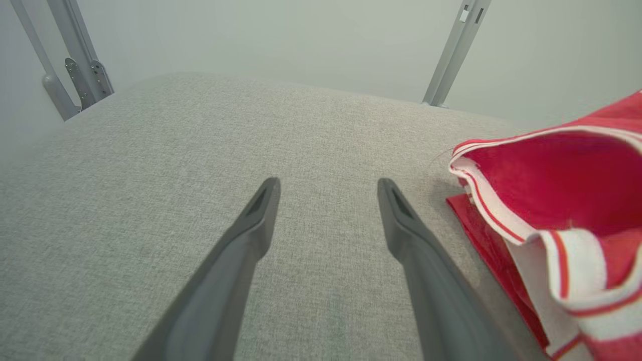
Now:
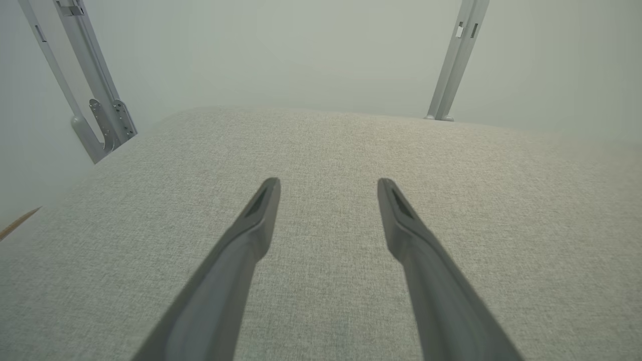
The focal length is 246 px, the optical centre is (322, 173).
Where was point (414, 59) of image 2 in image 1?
[414, 40]
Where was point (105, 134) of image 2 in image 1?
[82, 97]
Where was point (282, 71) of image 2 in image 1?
[274, 41]
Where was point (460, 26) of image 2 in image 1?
[465, 9]
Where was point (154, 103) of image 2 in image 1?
[135, 67]
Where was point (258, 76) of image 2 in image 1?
[248, 45]
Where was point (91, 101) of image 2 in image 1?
[67, 60]
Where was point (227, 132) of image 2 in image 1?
[205, 99]
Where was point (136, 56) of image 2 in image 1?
[116, 13]
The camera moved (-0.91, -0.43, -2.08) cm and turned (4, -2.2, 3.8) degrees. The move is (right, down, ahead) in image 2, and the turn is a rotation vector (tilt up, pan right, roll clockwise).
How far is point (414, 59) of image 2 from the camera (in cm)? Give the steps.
In image 1: (414, 40)
Lens distortion: small
Without the rotation = (414, 40) rotated by (-4, 2.2, -3.8) degrees = (413, 54)
Parallax in y = 54 - 59 = -5 px, too small to triangulate
Depth ≈ 62.0 cm
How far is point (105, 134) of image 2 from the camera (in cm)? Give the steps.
In image 1: (82, 97)
Lens distortion: too large to triangulate
Depth ≈ 73.3 cm
